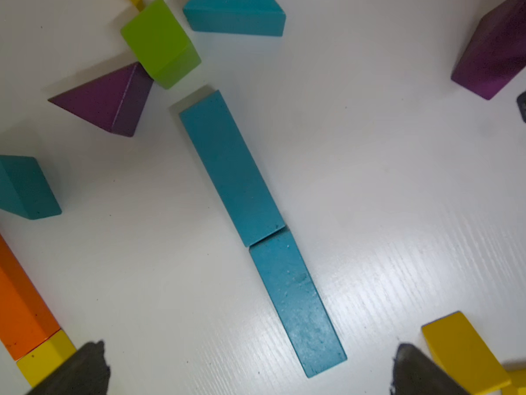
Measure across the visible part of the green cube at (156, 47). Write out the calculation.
Actual size ≈ 2.9 cm
Edge pixels: (139, 60), (183, 29)
Size in the image = √((183 − 139)² + (60 − 29)²) = 54 px
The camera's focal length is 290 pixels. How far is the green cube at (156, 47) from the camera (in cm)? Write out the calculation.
Distance from the camera = focal length × actual size / size in the image = 290 × 2.9 / 54 = 15.6 cm
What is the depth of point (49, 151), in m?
0.200
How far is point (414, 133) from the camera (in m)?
0.191
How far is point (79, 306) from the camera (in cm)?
20.8
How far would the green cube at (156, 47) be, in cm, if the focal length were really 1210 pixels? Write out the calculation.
Distance from the camera = focal length × actual size / size in the image = 1210 × 2.9 / 54 = 65.0 cm
